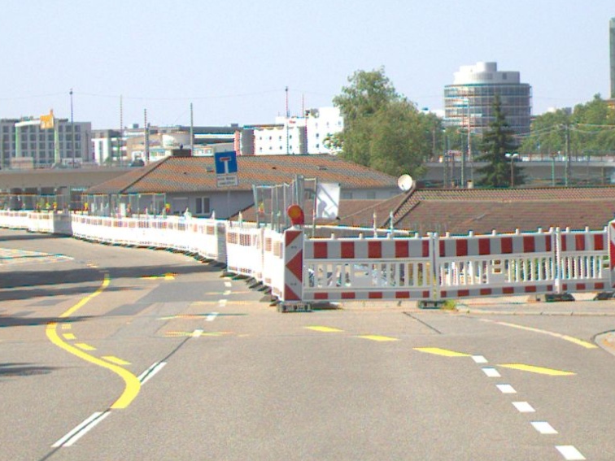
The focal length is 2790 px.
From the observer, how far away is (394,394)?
22750 mm

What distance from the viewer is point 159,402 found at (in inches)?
875

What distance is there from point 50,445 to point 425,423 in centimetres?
283

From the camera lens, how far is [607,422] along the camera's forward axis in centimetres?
1974

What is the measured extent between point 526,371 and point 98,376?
3905 millimetres

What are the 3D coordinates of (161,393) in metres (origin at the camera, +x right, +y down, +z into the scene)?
(-1.22, 1.35, 23.25)

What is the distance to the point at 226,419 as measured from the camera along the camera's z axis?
20.4m

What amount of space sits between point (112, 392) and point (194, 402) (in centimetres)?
153

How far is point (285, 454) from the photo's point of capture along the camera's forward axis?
56.7 feet

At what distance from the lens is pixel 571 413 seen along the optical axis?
20.5m

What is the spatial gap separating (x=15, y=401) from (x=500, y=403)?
4.03 meters

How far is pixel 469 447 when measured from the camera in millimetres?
17830

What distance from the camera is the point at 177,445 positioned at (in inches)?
714

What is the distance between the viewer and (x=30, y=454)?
58.4ft

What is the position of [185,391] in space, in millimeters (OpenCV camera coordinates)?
(-1021, 1340, 23350)

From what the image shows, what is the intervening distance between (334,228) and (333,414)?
26.9 m

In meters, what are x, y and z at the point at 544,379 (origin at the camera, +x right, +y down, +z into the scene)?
(2.08, 1.30, 24.42)
